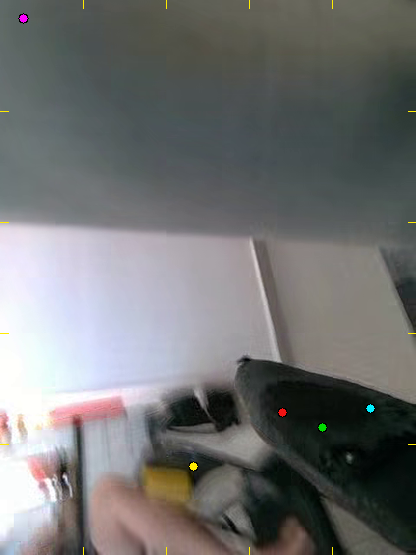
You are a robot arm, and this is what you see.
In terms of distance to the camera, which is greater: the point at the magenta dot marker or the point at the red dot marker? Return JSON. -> {"value": "point at the magenta dot marker"}
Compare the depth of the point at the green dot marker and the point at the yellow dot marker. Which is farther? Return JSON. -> {"value": "point at the yellow dot marker"}
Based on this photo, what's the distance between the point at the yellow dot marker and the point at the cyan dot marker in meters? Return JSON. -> {"value_m": 0.892}
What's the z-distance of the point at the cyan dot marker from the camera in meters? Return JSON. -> {"value_m": 0.069}
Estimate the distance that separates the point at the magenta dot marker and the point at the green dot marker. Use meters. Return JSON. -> {"value_m": 0.149}
